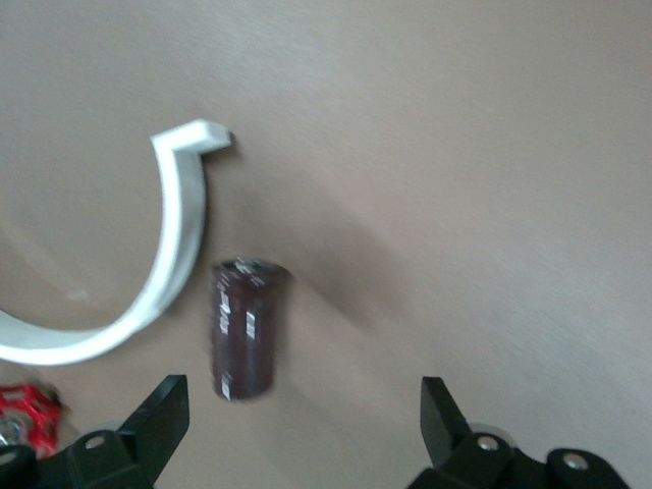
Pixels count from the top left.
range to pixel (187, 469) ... 22.2 cm.
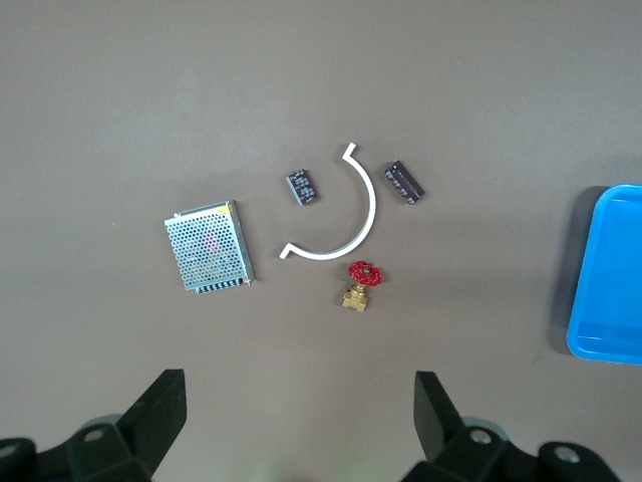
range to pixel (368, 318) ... 62.0 cm.
